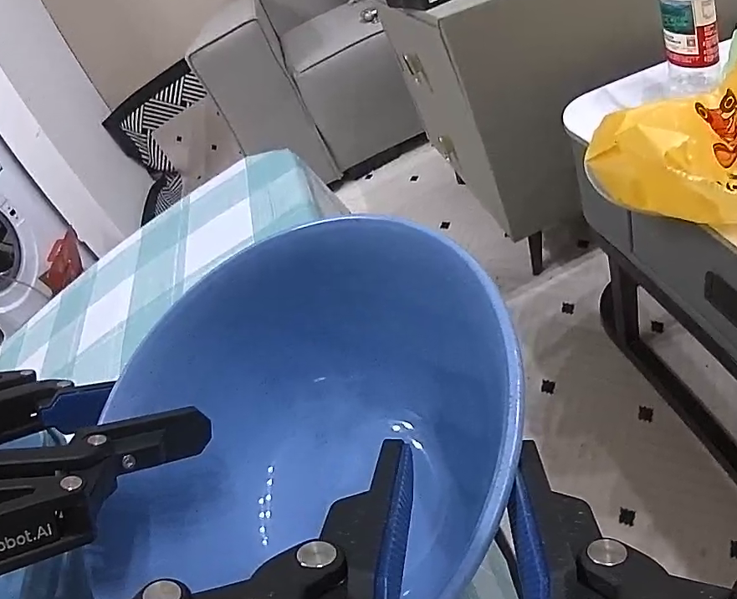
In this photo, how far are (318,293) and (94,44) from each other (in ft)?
6.34

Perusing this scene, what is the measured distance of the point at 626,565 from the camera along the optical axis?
0.07m

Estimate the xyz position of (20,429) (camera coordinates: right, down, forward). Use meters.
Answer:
(-0.149, 0.050, 0.174)

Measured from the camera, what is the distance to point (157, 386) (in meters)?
0.20

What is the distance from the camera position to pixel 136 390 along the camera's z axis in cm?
19.6

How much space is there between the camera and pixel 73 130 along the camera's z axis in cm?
140.8

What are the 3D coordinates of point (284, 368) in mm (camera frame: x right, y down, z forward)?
(-36, 29, 216)

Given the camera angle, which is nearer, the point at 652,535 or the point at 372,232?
the point at 372,232

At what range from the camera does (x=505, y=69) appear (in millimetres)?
581

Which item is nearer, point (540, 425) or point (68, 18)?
point (540, 425)

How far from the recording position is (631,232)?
0.50 m

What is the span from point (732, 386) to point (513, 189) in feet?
1.39

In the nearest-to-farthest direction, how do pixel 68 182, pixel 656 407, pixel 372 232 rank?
pixel 372 232 < pixel 656 407 < pixel 68 182

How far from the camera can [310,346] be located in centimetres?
21.5

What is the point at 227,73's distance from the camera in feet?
3.48

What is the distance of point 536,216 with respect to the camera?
746 mm

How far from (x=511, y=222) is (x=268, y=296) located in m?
0.60

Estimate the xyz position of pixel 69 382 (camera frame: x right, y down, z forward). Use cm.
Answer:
(-13.1, 3.3, 19.3)

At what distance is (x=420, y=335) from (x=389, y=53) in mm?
1082

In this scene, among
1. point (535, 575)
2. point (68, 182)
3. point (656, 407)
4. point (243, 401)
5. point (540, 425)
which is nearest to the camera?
point (535, 575)

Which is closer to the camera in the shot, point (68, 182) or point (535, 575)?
point (535, 575)

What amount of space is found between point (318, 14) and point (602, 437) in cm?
156.0

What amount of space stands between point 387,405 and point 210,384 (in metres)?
0.08
